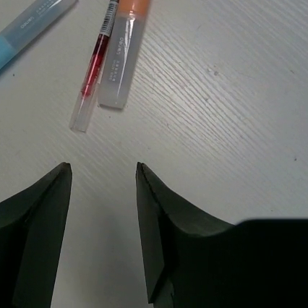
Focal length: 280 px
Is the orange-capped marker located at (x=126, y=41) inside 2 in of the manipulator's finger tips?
no
